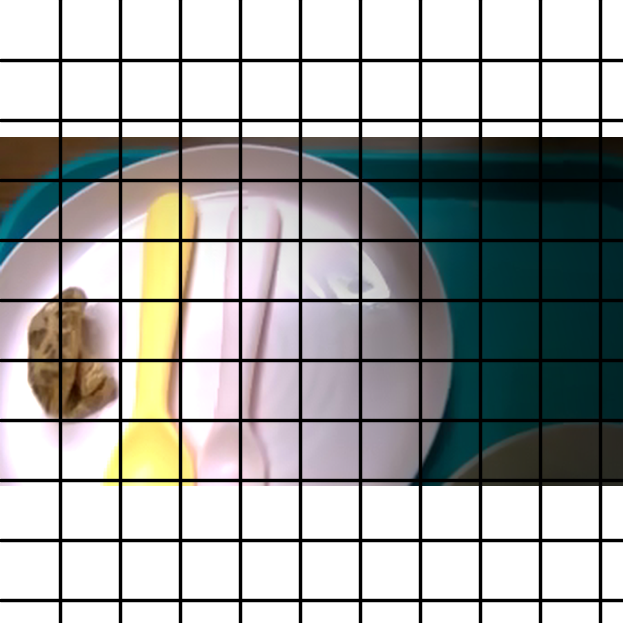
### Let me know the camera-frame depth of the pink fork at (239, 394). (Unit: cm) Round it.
23 cm.

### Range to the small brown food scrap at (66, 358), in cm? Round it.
22 cm.

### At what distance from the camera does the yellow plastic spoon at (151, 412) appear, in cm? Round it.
22 cm.

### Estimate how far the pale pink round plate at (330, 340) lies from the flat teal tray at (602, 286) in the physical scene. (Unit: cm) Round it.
11 cm.

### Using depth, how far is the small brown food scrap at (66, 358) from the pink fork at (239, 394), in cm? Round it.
6 cm.

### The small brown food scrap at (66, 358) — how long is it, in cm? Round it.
5 cm.

